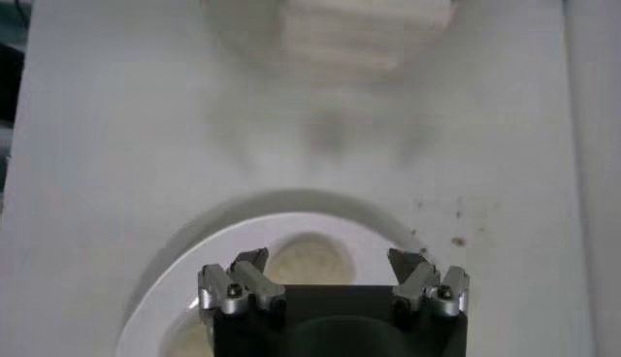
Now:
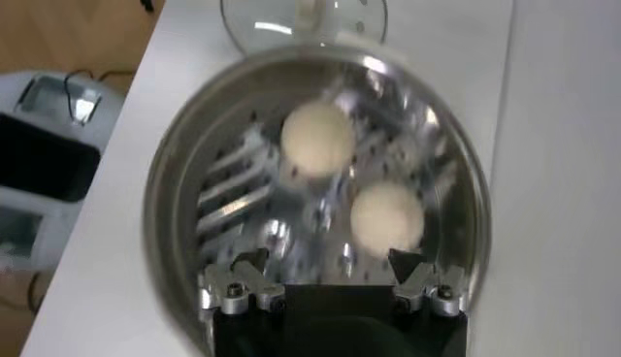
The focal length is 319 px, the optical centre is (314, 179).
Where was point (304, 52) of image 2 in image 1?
out of view
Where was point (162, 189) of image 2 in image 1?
out of view
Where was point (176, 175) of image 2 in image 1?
out of view
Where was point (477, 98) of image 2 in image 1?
out of view
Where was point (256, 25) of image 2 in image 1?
out of view
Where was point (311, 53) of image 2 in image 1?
out of view
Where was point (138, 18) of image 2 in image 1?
out of view
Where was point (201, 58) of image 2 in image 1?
out of view
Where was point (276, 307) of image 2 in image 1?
on the gripper
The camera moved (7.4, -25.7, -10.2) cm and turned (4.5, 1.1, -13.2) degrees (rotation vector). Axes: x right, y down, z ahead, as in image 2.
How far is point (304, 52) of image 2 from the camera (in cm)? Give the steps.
In image 1: out of view, so can't triangulate
Depth: about 28.6 cm
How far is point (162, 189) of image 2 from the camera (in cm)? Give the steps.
In image 1: out of view, so can't triangulate
Depth: about 26.3 cm
